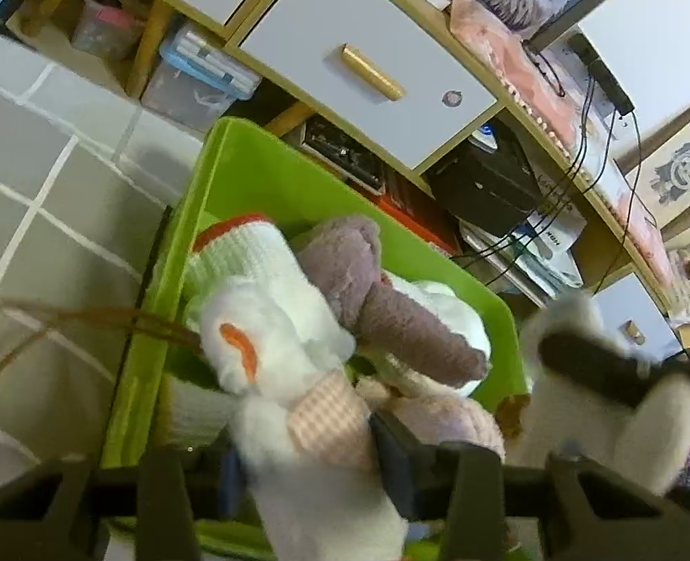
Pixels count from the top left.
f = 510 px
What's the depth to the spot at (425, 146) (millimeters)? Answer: ~832mm.
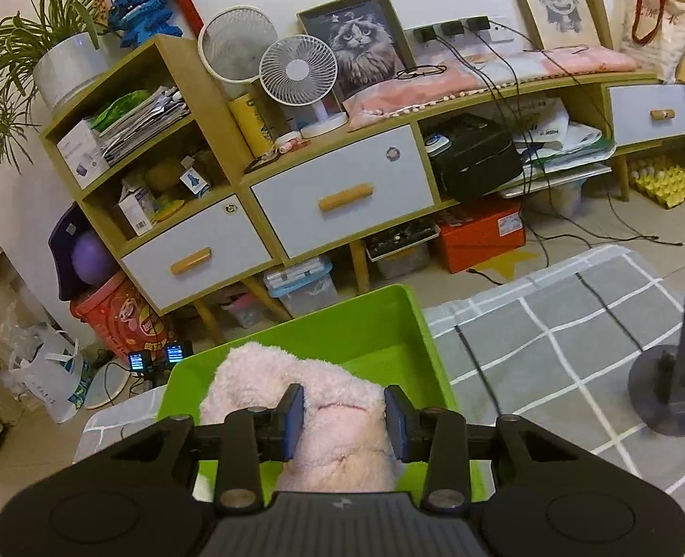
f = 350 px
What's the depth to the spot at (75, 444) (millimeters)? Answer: ~912mm.
